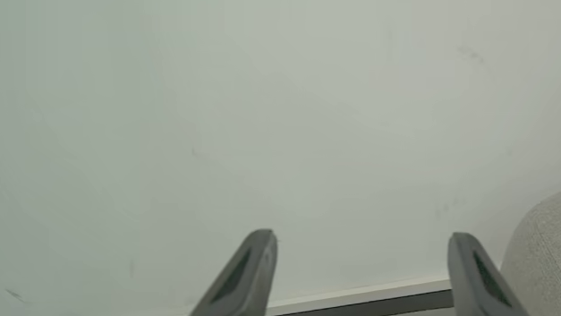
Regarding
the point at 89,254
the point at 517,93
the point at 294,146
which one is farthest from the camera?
the point at 89,254

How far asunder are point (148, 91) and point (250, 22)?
7.36 inches

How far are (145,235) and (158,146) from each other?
6.98 inches

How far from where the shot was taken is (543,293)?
31.3cm

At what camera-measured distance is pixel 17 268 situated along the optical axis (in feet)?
2.933

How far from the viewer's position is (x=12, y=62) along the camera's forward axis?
0.725 meters

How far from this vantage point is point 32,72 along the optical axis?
0.724 meters

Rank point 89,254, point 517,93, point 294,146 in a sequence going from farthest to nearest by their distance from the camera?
point 89,254 → point 294,146 → point 517,93

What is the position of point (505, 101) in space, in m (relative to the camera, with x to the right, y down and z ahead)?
(0.313, -0.083, 0.582)

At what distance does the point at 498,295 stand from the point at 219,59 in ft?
2.000

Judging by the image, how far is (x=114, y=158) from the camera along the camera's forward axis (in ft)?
2.472

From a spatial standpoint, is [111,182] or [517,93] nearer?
[517,93]

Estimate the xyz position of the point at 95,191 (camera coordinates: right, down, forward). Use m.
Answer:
(-0.303, 0.058, 0.787)

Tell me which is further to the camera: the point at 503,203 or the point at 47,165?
the point at 47,165

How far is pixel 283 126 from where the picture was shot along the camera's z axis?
67.1cm

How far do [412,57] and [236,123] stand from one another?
27.2 cm

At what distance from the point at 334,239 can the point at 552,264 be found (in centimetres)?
43.4

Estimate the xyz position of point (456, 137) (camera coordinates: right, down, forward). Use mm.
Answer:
(256, -33, 617)

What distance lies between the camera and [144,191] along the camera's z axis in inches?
30.20

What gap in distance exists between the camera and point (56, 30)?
69.1cm

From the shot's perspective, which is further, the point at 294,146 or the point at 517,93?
the point at 294,146

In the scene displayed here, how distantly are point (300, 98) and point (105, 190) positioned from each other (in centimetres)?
36.8

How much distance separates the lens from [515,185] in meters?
0.623
